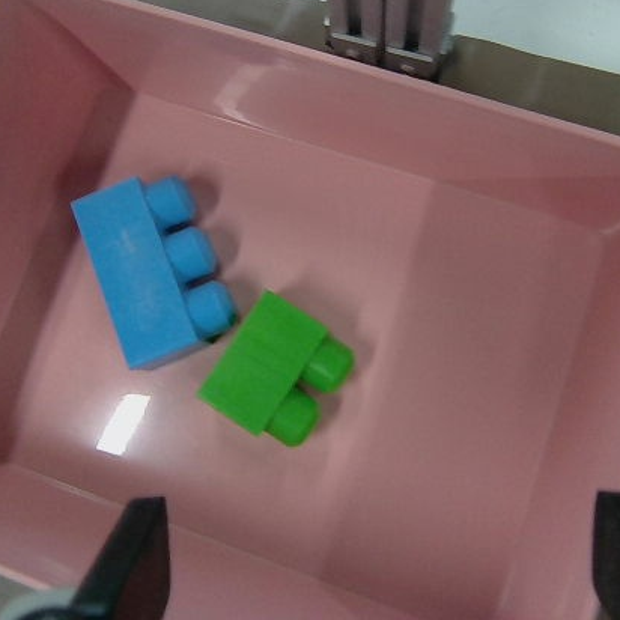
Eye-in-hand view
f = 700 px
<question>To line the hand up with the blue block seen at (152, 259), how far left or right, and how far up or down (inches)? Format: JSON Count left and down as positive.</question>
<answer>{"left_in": 4.0, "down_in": -1.4}</answer>
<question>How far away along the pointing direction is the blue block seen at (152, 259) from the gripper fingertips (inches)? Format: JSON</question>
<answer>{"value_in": 7.9}</answer>
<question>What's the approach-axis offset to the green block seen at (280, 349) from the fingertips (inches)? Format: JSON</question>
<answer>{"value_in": 7.4}</answer>
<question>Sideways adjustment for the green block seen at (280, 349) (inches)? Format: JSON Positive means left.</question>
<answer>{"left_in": 1.4}</answer>
